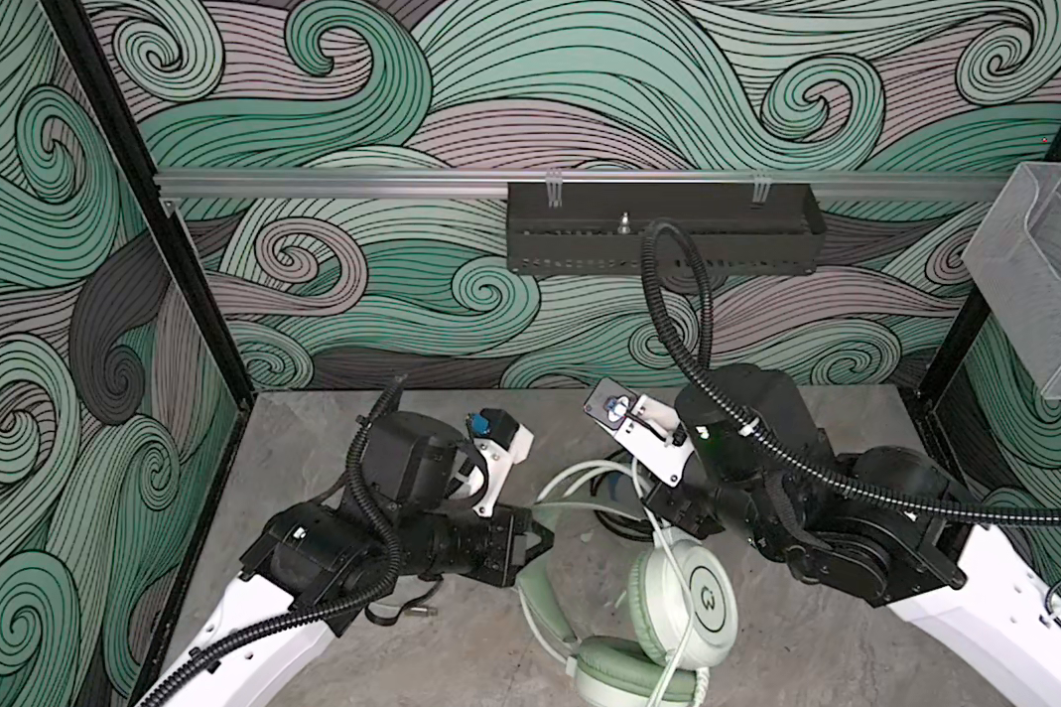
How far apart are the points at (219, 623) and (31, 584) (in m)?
0.490
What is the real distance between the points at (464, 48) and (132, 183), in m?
0.479
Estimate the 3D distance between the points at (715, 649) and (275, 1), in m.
0.849
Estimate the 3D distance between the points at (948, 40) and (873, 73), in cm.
8.7
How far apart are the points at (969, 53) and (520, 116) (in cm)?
55.0
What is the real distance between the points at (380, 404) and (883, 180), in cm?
80.2
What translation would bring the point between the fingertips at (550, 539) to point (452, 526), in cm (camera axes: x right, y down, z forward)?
-7.9, -2.4, -11.4
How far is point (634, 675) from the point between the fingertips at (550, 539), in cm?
18.7
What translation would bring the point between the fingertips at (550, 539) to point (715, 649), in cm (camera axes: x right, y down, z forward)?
12.5, 6.4, -15.6
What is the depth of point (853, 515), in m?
0.398
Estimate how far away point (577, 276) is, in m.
1.099
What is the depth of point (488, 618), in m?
0.973
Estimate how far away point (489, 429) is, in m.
0.625
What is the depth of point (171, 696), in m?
0.421
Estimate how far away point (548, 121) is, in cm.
92.8
